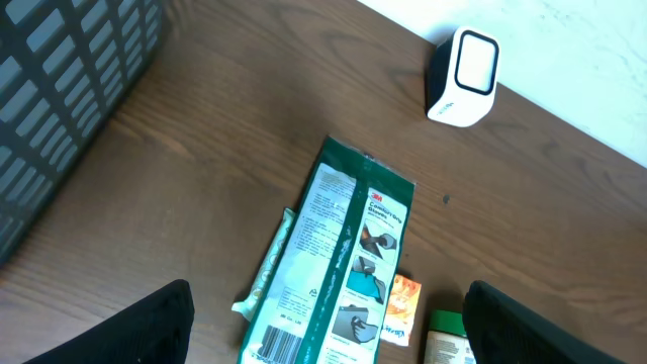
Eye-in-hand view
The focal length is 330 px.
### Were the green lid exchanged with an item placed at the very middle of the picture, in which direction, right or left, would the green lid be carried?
left

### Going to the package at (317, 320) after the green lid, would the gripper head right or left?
left

